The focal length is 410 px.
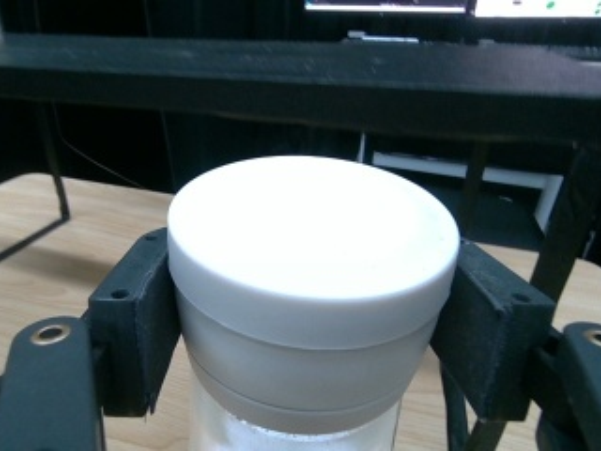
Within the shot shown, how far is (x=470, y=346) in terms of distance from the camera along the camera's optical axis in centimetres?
7.6

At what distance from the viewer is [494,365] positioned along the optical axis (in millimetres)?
70

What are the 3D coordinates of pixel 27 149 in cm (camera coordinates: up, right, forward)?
(26.2, -93.7, 131.6)

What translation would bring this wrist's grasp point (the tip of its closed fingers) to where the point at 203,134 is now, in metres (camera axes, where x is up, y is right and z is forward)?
(0.412, -0.431, 1.674)

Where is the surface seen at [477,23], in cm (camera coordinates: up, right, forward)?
(81.6, 71.1, 170.7)

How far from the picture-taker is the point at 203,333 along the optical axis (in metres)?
0.070

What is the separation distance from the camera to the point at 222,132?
1.944m

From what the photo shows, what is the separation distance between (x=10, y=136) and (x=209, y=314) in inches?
60.41

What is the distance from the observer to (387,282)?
63mm

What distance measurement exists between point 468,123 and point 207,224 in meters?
0.077

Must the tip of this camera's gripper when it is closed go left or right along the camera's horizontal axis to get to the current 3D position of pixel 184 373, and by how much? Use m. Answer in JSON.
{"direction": "left", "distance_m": 0.061}

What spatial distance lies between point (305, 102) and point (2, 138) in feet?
4.840

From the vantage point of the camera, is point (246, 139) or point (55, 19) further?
point (246, 139)

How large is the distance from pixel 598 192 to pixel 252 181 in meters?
0.098

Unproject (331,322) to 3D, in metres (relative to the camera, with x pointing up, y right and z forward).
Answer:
(-0.014, 0.004, 0.061)

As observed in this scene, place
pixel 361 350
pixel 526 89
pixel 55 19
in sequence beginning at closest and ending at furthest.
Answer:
pixel 361 350
pixel 526 89
pixel 55 19

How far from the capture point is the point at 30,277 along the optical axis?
0.276 metres

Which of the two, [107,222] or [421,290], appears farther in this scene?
[107,222]

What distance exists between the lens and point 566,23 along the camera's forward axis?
5.226 ft

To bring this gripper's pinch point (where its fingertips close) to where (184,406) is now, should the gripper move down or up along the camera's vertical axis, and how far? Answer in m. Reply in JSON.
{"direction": "down", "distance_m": 0.083}

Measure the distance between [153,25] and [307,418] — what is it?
1734 mm

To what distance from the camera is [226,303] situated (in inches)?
2.50

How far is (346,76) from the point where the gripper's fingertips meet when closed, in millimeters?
53

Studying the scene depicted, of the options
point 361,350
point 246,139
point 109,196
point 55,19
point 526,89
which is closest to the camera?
point 361,350

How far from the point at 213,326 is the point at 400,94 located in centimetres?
7.9

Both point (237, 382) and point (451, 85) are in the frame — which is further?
point (451, 85)

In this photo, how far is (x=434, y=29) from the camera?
177.2cm
